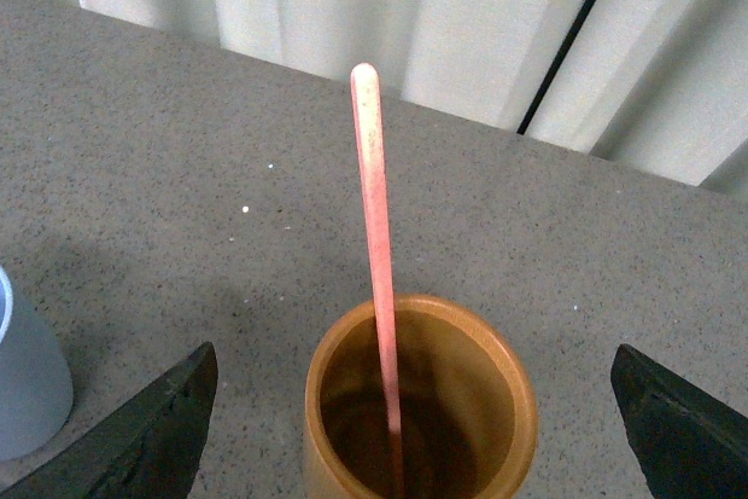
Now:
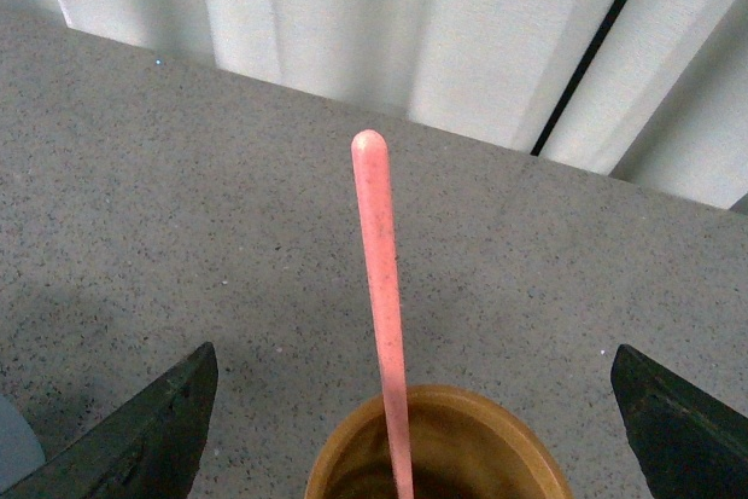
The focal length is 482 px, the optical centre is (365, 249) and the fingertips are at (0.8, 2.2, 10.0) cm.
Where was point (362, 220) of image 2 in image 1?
[357, 139]
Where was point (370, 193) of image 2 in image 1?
[365, 114]
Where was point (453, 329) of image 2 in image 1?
[439, 284]
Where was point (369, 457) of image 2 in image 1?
[362, 380]
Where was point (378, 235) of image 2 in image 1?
[370, 150]
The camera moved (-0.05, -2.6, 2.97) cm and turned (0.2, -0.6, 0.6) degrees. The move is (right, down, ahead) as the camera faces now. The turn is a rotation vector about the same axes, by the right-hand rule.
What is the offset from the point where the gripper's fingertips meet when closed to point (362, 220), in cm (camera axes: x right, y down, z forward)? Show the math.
Match in image 1: (357, 139)
Lens distortion: small
With the camera's turn undone = (357, 139) rotated by (-0.2, 0.6, -0.6) degrees = (361, 141)
Shift in y = 141 - 220 = -79 px
Pixels from centre = 141 - 249 = -108 px
Depth = (focal length * move down - pixels from centre * move ahead) / shift = (482 * (-2.6) - (-108) * 2.97) / (-79) = (-1253.2 - (-320.76)) / (-79) = -932.44 / (-79) = 11.8 cm
Right of the camera = (x - centre x) * depth / focal length = (362 - 365) * 11.8 / 482 = -0.1 cm
Down from the camera = (y - centre y) * depth / focal length = (220 - 249) * 11.8 / 482 = -0.7 cm
Offset = (right, down, depth) - fingertips = (-0.1, -0.7, 11.8) - (0.8, 2.2, 10.0) = (-0.9, -2.9, 1.8) cm
Would the fingertips close on that exact spot? no
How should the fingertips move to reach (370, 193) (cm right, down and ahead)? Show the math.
Match in image 1: (365, 114)
Lens distortion: small
With the camera's turn undone = (365, 114) rotated by (-0.2, 0.6, -0.6) degrees = (369, 116)
Shift in y = 116 - 193 = -77 px
Pixels from centre = 116 - 249 = -133 px
Depth = (focal length * move down - pixels from centre * move ahead) / shift = (482 * (-2.6) - (-133) * 2.97) / (-77) = (-1253.2 - (-395.01)) / (-77) = -858.19 / (-77) = 11.1 cm
Right of the camera = (x - centre x) * depth / focal length = (370 - 365) * 11.1 / 482 = 0.1 cm
Down from the camera = (y - centre y) * depth / focal length = (193 - 249) * 11.1 / 482 = -1.3 cm
Offset = (right, down, depth) - fingertips = (0.1, -1.3, 11.1) - (0.8, 2.2, 10.0) = (-0.7, -3.5, 1.1) cm
Would the fingertips close on that exact spot? no
